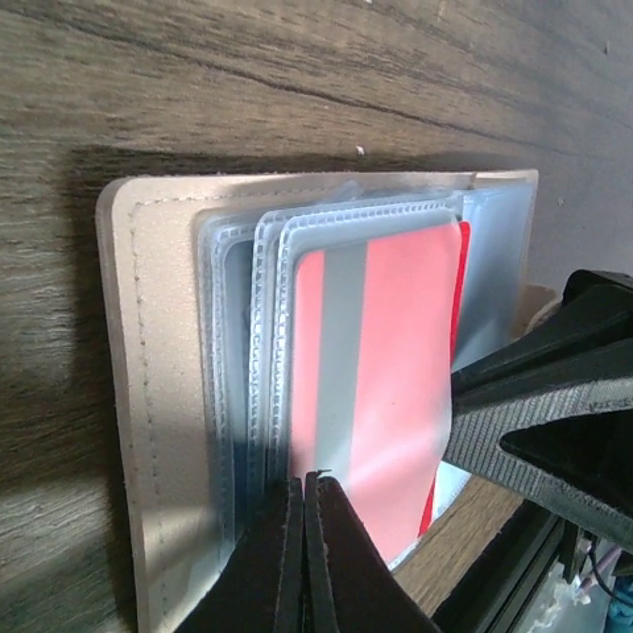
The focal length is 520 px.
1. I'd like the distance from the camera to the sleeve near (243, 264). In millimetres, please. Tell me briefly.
Approximately 79 mm.
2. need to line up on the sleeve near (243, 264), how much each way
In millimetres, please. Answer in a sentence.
Move 9 mm left and 46 mm up.
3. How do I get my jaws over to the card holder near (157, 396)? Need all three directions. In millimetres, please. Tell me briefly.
21 mm left, 30 mm up and 8 mm back.
